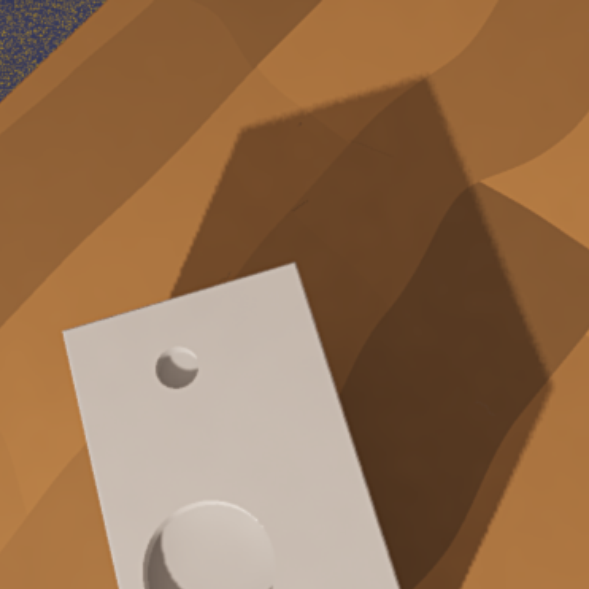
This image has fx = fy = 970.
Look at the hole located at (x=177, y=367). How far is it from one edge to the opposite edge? approximately 0.4 inches
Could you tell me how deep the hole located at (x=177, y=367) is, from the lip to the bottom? approximately 0.2 inches
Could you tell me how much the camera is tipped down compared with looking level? approximately 69 deg
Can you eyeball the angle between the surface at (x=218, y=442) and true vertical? approximately 90 deg
